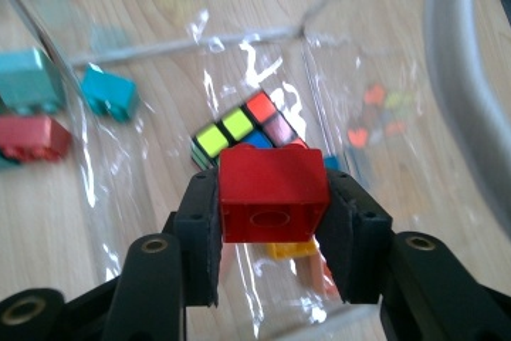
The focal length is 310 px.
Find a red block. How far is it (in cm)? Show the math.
Location: (271, 192)
Endpoints: (219, 193), (328, 193)
Size in the image = 328 - 219 = 109 px
Real size ≈ 3.1 cm
Depth = focal length * real size / size in the image = 310 * 3.1 / 109 = 8.8 cm
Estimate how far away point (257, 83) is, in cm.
25.9
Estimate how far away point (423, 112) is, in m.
0.288
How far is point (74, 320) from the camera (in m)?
0.058
